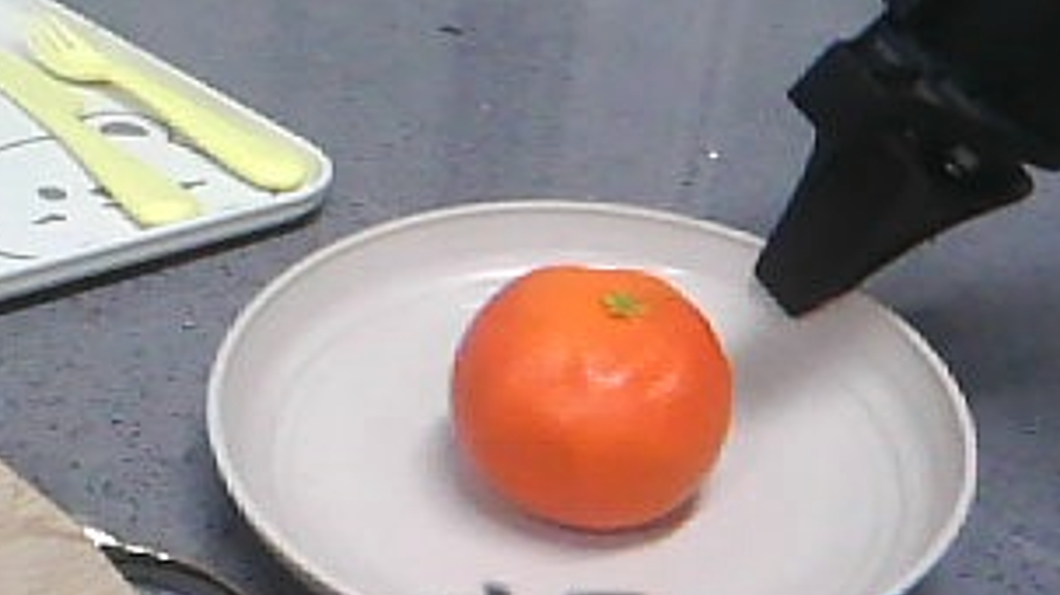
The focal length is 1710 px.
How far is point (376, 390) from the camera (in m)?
0.485
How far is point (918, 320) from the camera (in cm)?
59.2
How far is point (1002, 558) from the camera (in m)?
0.469
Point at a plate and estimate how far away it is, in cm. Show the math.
Position in the image: (837, 491)
Endpoints: (212, 383), (975, 484)
Size in the image = √((975 − 212)² + (484 − 383)²) = 770 px
Physical size ≈ 19.8 cm
Depth = focal length × physical size ÷ size in the image = 1710 × 19.8 ÷ 770 = 44.0 cm
